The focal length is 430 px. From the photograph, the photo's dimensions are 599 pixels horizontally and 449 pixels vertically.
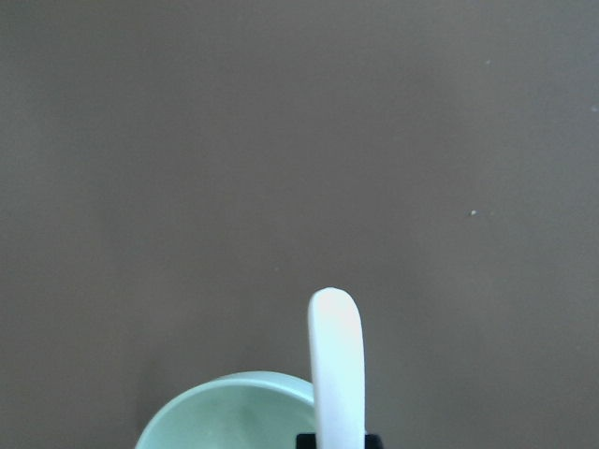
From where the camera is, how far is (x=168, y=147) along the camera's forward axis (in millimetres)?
266

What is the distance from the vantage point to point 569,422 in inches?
8.76

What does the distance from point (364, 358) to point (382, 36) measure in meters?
0.179

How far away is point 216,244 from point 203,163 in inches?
1.96

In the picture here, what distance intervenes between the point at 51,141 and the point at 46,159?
1.2 cm

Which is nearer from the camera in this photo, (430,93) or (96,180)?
(430,93)

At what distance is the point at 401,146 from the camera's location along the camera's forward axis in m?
0.235

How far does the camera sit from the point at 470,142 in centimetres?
22.8

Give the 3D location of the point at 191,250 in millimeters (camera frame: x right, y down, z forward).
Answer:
(-67, 17, 265)

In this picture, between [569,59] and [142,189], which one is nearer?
[569,59]

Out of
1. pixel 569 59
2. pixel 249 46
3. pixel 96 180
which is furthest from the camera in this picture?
pixel 96 180

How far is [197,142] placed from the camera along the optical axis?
262 mm

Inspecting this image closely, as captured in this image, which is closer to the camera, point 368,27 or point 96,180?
point 368,27

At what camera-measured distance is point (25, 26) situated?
286 mm

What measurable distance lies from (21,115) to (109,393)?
194mm

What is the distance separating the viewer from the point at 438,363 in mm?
236

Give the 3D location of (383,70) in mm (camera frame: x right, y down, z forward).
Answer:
(45, -83, 236)

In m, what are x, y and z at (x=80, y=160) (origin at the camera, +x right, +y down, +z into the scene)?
(-0.142, -0.041, 0.280)

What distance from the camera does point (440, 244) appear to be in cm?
23.3

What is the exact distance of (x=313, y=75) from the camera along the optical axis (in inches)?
9.62

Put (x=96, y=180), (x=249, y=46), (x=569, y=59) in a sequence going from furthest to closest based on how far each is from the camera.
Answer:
(x=96, y=180) → (x=249, y=46) → (x=569, y=59)

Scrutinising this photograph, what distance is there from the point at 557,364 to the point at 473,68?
16.0 cm

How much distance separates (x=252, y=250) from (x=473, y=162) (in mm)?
132
